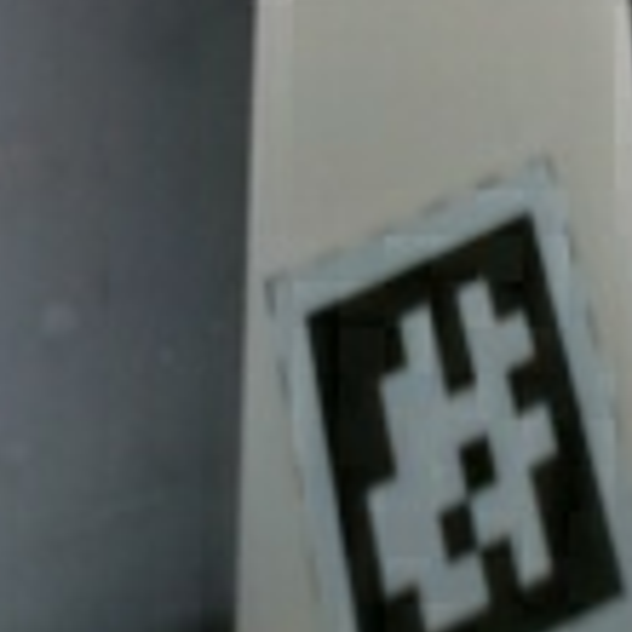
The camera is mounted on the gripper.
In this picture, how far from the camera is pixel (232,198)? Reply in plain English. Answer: The depth is 7.5 inches.
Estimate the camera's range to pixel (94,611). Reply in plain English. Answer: Its depth is about 9.8 inches.
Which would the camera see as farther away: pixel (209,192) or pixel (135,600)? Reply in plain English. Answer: My answer is pixel (135,600).
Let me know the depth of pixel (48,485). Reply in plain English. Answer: 8.8 inches.
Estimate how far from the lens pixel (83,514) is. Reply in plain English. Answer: It's 9.1 inches away.
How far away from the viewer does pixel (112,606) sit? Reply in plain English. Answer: Around 9.7 inches.
